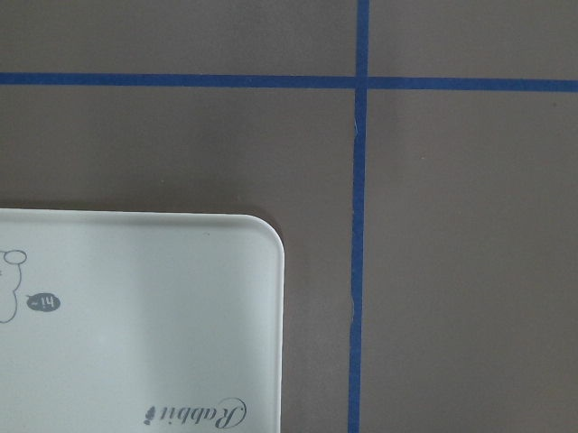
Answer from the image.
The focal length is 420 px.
From the camera, how far is the surface at column 293, row 44? Round it. Tell me briefly.

Estimated at 35 centimeters.

Tell me the distance from the camera to the surface at column 156, row 272. Round it. Tell me briefly.

Somewhere near 35 centimeters.

What's the distance from my viewpoint to the surface at column 199, row 158? Round it. Answer in a sentence.

It's about 35 centimeters away.

Range to the surface at column 141, row 151? Round it. Answer in a sentence.

The depth is 35 centimeters.

what depth is the surface at column 333, row 167 at
Round it. Answer in a sentence.

It's roughly 35 centimeters from the lens.

